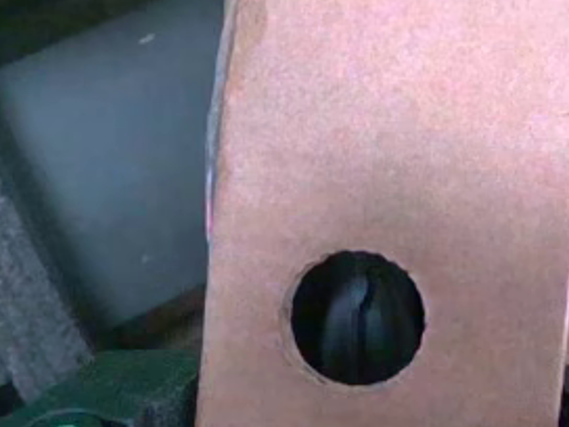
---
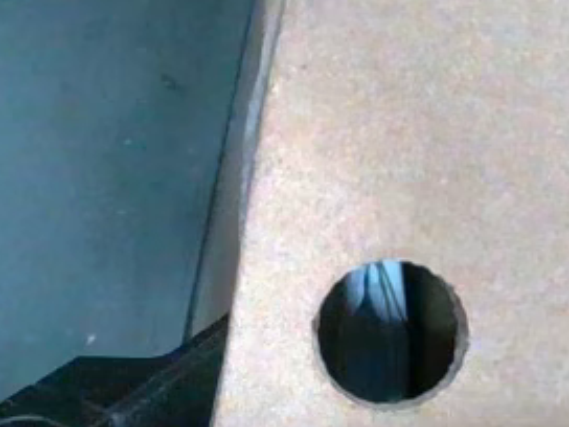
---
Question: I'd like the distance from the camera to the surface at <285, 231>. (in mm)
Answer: The distance between the camera and the surface at <285, 231> comes out to 117 mm.

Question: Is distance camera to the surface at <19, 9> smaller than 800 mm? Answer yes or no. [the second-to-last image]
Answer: Yes.

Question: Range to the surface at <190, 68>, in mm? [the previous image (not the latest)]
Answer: Measured from the camera, the surface at <190, 68> is 526 mm away.

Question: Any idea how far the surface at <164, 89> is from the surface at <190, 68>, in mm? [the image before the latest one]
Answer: As the crow flies, the surface at <164, 89> to the surface at <190, 68> is 19 mm.

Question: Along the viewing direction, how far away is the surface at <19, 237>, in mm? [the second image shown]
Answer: The surface at <19, 237> lies at roughly 281 mm from the camera.

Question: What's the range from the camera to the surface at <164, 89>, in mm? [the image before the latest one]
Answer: The estimated depth of the surface at <164, 89> from the camera is 524 mm.

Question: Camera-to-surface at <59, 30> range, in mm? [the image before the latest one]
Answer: The distance from the camera to the surface at <59, 30> is 529 mm.

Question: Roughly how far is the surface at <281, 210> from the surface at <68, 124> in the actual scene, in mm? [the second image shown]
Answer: The straight-line distance between the surface at <281, 210> and the surface at <68, 124> is 175 mm.

